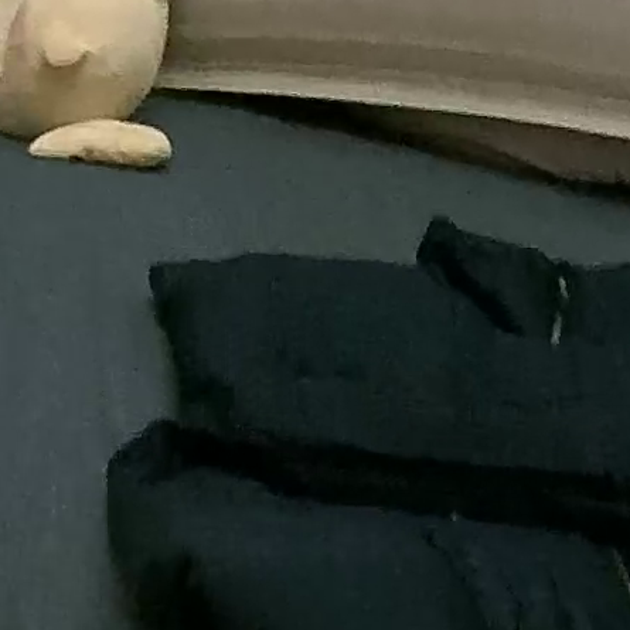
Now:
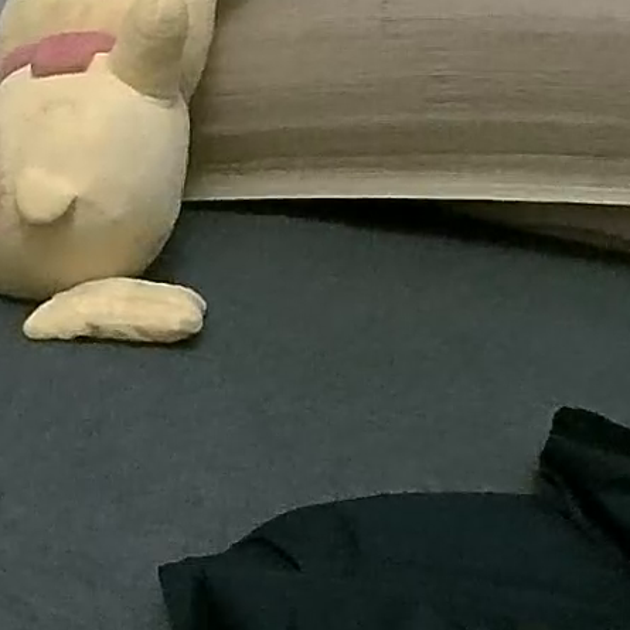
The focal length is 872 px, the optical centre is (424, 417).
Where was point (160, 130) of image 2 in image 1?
[153, 16]
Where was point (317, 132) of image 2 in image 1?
[264, 41]
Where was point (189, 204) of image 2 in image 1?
[156, 87]
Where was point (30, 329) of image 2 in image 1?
[35, 149]
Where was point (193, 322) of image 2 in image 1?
[165, 152]
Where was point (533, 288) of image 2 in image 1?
[424, 172]
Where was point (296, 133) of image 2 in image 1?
[246, 40]
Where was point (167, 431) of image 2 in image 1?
[149, 218]
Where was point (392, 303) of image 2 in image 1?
[315, 167]
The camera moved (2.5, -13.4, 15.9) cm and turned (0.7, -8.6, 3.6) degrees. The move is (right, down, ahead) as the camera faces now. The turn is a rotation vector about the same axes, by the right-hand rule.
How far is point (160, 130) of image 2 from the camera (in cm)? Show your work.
In image 1: (153, 16)
Lens distortion: too large to triangulate
Depth by eye: about 55.5 cm
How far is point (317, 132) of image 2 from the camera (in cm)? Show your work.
In image 1: (264, 41)
Lens distortion: too large to triangulate
Depth by eye: about 69.6 cm
